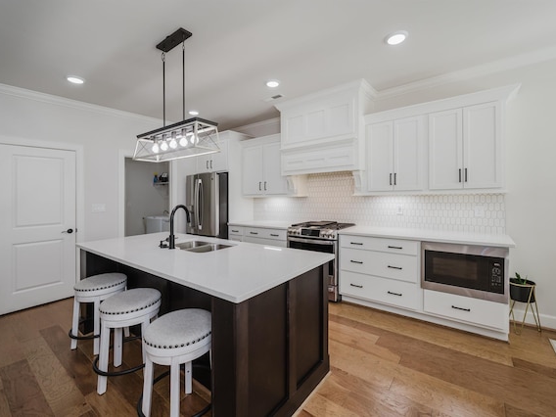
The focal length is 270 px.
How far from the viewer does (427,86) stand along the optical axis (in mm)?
3190

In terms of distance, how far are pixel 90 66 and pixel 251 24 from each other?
71.9 inches

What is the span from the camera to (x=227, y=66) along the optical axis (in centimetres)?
285

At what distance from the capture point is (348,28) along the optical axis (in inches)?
87.6

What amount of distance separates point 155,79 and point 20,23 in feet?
3.77

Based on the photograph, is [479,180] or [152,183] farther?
[152,183]

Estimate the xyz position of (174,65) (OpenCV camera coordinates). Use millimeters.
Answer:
(-1052, -1466, 2831)

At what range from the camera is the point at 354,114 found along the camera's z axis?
3.24 m

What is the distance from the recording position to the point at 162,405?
182 centimetres

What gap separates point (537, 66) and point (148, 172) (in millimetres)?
7039

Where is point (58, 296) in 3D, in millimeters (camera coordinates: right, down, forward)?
(-2963, 1183, 3794)

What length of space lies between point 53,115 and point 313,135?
3.47 m

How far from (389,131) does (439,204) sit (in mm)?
1042

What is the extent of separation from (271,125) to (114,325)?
3758 mm

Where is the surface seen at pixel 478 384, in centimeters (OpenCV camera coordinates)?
(145, 127, 194)

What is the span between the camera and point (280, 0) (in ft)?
6.29

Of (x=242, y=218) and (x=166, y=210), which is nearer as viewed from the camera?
(x=242, y=218)

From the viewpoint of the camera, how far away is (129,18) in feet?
6.92

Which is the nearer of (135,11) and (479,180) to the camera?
(135,11)

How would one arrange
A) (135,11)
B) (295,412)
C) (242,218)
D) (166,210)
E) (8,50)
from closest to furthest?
(295,412)
(135,11)
(8,50)
(242,218)
(166,210)

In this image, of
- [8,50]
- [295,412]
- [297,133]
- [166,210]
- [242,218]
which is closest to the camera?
[295,412]

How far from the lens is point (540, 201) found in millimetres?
2661

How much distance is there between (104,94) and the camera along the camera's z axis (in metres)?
3.60
